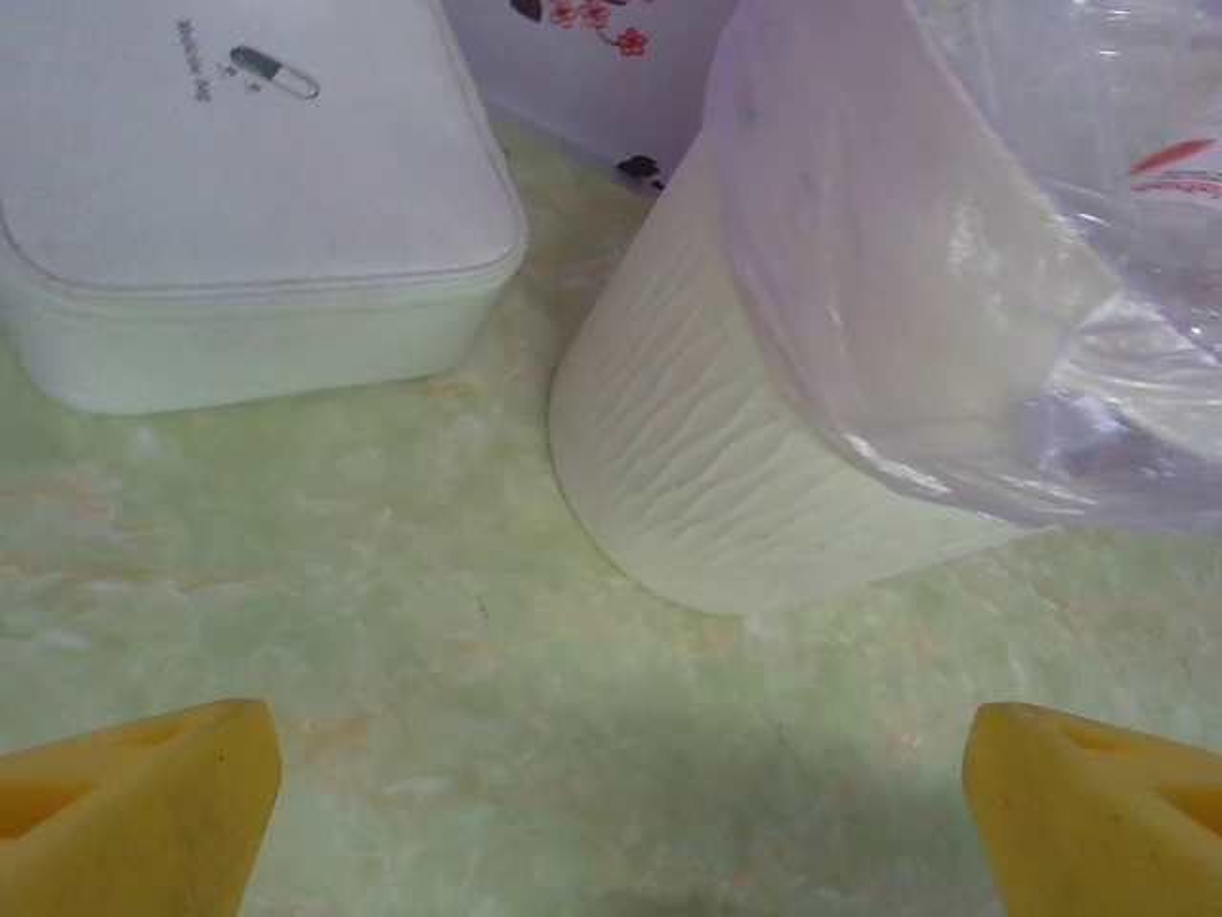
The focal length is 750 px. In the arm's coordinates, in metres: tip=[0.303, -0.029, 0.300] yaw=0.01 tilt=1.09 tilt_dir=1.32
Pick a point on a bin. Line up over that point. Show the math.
Bin: at (726, 478)
Going straight down, the gripper lands at: (326, 817)
Offset right in the picture ≈ 0.118 m
Offset up in the picture ≈ 0.127 m
Picture right, in the arm's axes = (cos(yaw), sin(yaw)) = (cos(0.01), sin(0.01)) = (1.000, 0.010)
Picture up, in the arm's axes = (-sin(yaw), cos(yaw)) = (-0.010, 1.000)
Move = offset right × picture right + offset up × picture up = 0.118 × (1.000, 0.010) + 0.127 × (-0.010, 1.000) = (0.117, 0.128) m
New position = tip + move = (0.303, -0.029) + (0.117, 0.128) = (0.420, 0.099) m
Length of the move = √(0.117² + 0.128²) = 0.173 m
Lined up before moving (within 0.02 m)? 0.173 ≥ 0.02, so no
